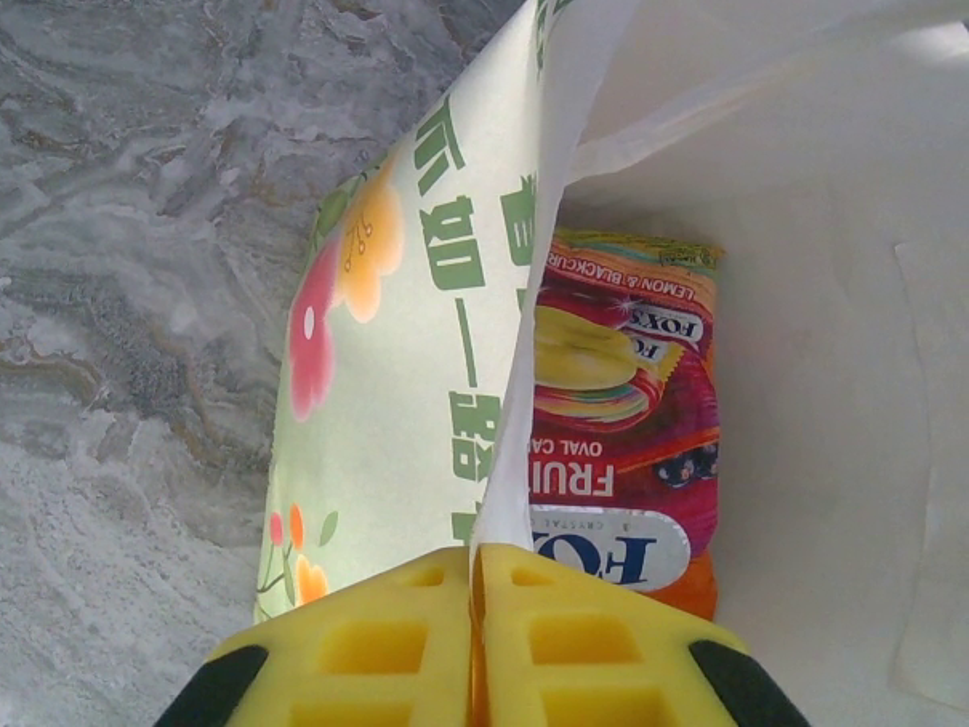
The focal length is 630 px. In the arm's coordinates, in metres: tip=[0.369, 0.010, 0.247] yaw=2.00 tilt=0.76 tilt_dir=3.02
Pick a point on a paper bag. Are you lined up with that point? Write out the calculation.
Paper bag: at (686, 90)
Spot straight below the gripper: (257, 497)
Error right in the image ≈ 0.082 m
Error up in the image ≈ 0.119 m
Image right, in the arm's axes = (cos(yaw), sin(yaw)) = (cos(2.00), sin(2.00)) = (-0.416, 0.909)
Image up, in the arm's axes = (-sin(yaw), cos(yaw)) = (-0.909, -0.416)
Move = error right × image right + error up × image up = 0.082 × (-0.416, 0.909) + 0.119 × (-0.909, -0.416) = (-0.142, 0.025) m
Goal = tip + move = (0.369, 0.010) + (-0.142, 0.025) = (0.227, 0.035) m
Distance to move = √((-0.142)² + 0.025²) = 0.144 m
Lined up (within 0.02 m)? 0.144 ≥ 0.02, so no
